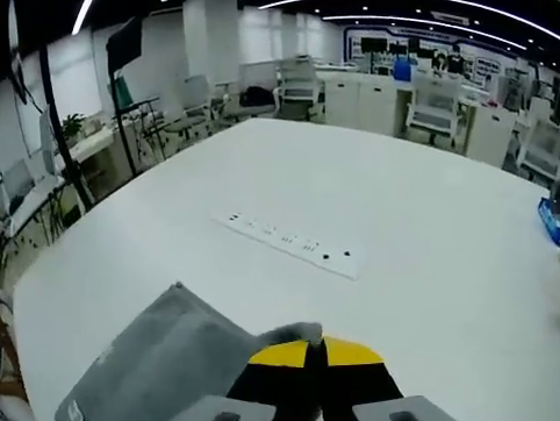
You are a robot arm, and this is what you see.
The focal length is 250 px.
more remote of the long white power strip near (294, 244) and the towel near (157, 383): The long white power strip.
the point at (437, 125) vs the point at (267, 106) closest: The point at (437, 125).
the table near (413, 237) z-depth: 0.38 m.
more remote of the point at (108, 190) and the point at (200, 337): The point at (108, 190).
direct distance the table near (413, 237)–the point at (436, 95): 2.18 m.
